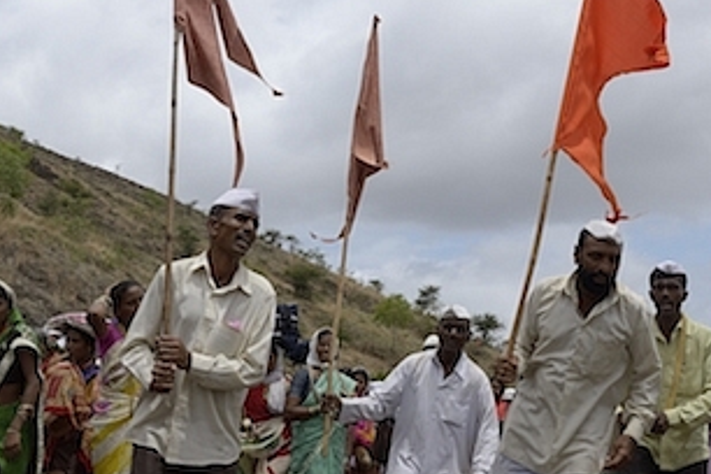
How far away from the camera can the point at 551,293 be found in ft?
25.8

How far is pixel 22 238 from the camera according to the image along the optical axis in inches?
1646

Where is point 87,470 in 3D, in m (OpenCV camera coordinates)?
(-1.76, 1.53, 9.54)

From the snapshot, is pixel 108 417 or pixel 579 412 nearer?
pixel 579 412

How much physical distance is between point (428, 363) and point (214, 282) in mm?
4287

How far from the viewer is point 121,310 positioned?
32.1 feet

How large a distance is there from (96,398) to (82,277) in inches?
1261

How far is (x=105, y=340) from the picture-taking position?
1007cm

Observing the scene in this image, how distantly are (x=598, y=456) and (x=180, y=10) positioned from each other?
3.33 metres

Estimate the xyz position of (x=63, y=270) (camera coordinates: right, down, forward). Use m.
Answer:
(-8.17, 0.93, 40.46)

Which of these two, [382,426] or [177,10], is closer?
[177,10]

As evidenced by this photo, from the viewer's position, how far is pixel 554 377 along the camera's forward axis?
765cm

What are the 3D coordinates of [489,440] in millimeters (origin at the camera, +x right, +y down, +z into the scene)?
(1013, 1538, 10861)

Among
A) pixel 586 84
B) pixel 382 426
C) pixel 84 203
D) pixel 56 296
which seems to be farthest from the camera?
pixel 84 203

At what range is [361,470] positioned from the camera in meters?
13.5

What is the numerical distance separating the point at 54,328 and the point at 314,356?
303cm

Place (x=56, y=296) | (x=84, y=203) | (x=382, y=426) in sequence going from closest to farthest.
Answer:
(x=382, y=426) → (x=56, y=296) → (x=84, y=203)

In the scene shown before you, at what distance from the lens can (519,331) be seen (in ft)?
25.8

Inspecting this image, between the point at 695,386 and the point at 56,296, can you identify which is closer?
the point at 695,386

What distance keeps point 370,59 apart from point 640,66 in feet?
10.2

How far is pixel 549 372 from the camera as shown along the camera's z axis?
7.68 meters

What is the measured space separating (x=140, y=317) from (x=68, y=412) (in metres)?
2.65

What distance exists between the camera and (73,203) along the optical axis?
59609 mm
